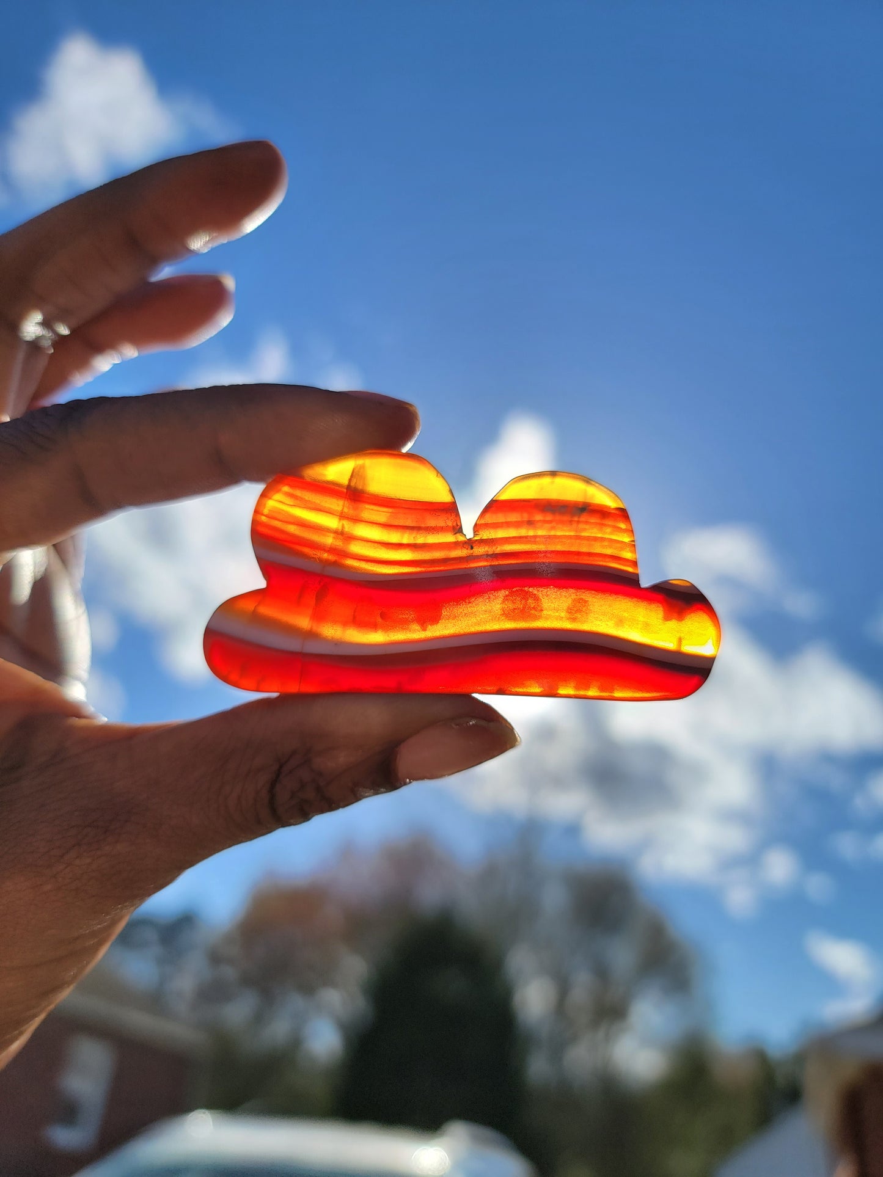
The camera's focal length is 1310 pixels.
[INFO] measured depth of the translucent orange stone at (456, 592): 8 in
